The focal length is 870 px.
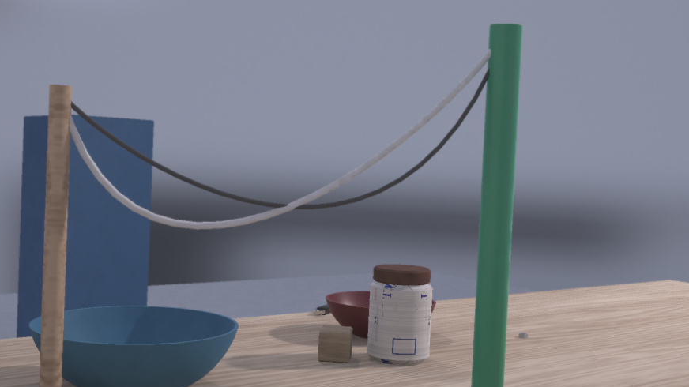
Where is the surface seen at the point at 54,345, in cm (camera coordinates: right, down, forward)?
(-17.8, 9.3, 53.5)

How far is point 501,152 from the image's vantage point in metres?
0.601

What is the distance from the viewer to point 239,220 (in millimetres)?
565

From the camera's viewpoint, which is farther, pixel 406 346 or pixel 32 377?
pixel 406 346

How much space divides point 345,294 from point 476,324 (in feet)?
1.606

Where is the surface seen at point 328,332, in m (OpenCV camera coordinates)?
(-0.017, 0.143, 0.892)

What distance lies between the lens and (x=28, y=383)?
76.1 cm

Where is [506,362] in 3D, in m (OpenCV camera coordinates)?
(0.172, 0.180, 0.929)

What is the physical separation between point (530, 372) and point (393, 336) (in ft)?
0.473

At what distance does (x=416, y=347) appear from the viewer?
893mm

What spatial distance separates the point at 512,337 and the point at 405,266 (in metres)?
0.223

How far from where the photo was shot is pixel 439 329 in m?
1.101

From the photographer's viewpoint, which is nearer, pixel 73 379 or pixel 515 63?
pixel 515 63

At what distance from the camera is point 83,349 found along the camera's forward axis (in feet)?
2.224

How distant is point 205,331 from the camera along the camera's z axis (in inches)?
32.37

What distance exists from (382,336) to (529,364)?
0.165 meters

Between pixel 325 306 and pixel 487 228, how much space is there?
1.984 ft

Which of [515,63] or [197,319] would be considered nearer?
[515,63]

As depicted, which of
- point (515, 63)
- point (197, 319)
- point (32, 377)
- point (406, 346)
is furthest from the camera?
point (406, 346)

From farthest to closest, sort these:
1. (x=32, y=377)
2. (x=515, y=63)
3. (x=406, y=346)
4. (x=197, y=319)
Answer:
(x=406, y=346), (x=197, y=319), (x=32, y=377), (x=515, y=63)

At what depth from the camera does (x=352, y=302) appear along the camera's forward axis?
3.595ft

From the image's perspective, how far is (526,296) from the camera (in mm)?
1427

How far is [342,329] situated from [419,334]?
3.11 inches
